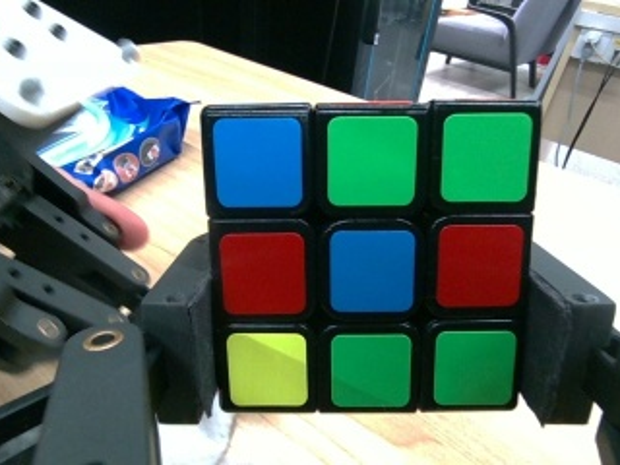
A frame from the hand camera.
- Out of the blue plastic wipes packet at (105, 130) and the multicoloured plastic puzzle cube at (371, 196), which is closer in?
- the multicoloured plastic puzzle cube
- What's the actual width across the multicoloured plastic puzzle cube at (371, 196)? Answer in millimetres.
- approx. 59 millimetres
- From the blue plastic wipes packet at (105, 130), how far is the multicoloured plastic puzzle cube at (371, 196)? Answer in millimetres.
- approx. 293 millimetres
